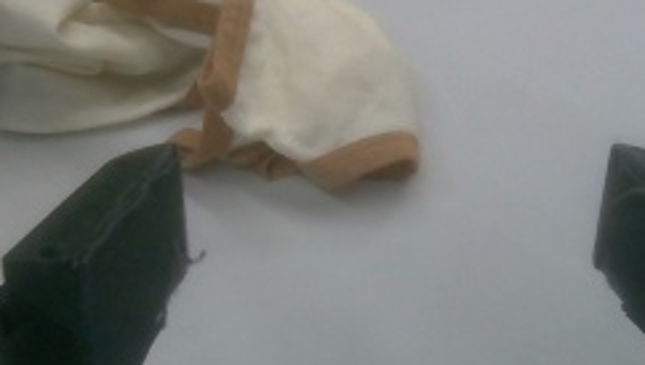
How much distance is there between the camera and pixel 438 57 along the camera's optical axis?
298mm

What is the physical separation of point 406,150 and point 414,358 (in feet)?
0.241

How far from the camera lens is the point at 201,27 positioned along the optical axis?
243 mm

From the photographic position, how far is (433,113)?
10.31 inches

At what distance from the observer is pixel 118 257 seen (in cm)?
7.4

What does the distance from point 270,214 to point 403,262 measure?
53 millimetres

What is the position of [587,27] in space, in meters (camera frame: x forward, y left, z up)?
(0.320, -0.152, 0.088)

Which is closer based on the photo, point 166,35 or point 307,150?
point 307,150

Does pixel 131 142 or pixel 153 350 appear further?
pixel 131 142

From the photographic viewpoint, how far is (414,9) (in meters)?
0.337

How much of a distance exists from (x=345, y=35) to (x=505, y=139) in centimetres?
8.2

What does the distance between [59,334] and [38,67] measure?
0.696 ft

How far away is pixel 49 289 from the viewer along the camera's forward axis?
65 millimetres

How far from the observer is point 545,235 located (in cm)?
20.8

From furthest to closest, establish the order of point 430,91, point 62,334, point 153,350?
point 430,91 → point 153,350 → point 62,334

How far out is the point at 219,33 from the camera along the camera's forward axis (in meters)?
0.212

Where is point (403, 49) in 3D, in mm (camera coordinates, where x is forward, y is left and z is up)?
(304, -44, 71)

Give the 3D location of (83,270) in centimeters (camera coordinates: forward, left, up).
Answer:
(6.6, 2.6, -1.0)

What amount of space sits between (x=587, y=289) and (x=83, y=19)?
224 mm

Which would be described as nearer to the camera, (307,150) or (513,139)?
(307,150)

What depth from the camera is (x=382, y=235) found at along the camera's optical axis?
0.210m

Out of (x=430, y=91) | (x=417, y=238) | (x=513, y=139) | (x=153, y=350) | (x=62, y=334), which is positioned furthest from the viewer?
(x=430, y=91)

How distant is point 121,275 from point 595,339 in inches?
6.05
